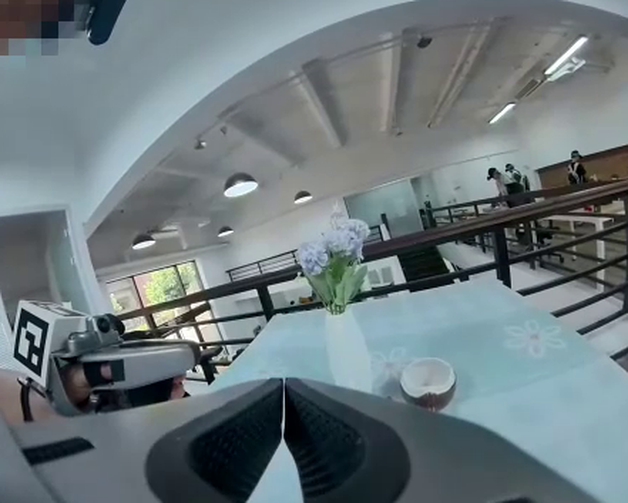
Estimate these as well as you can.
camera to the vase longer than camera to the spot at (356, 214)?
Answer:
No.
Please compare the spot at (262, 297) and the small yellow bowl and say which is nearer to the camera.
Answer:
Not in the image.
